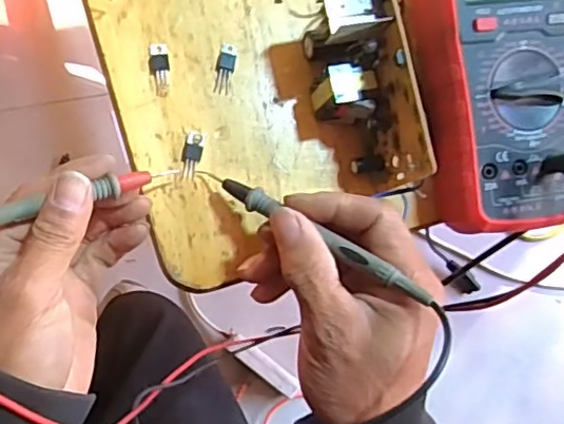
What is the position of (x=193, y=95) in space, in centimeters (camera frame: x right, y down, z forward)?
(-5.3, -6.8, 36.7)

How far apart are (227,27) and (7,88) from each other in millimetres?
621

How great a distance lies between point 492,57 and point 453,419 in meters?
0.732

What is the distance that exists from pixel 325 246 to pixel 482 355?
76.6 cm

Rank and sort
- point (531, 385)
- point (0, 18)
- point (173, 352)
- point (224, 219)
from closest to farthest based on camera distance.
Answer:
point (224, 219) → point (173, 352) → point (0, 18) → point (531, 385)

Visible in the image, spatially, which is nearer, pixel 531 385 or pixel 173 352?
pixel 173 352

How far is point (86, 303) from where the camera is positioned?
0.345 metres

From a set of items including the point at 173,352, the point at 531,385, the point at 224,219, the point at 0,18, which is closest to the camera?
the point at 224,219

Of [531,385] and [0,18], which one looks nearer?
[0,18]

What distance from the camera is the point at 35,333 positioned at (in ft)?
0.908

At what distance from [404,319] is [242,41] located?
7.39 inches

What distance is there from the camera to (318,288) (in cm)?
30.5

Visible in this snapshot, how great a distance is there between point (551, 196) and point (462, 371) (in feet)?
2.214

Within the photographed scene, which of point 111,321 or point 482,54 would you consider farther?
point 111,321

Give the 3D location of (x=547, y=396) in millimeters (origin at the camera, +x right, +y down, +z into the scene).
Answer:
(410, 291, 1016)

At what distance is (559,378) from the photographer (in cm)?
102.7

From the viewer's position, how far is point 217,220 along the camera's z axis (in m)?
0.360

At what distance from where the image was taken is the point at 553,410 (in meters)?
1.014

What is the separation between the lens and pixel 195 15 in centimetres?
37.4

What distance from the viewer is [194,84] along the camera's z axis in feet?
1.207

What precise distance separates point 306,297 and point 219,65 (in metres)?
0.152

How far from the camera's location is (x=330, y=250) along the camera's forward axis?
0.314 m

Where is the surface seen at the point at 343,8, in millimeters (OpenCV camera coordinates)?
(30, -106, 342)
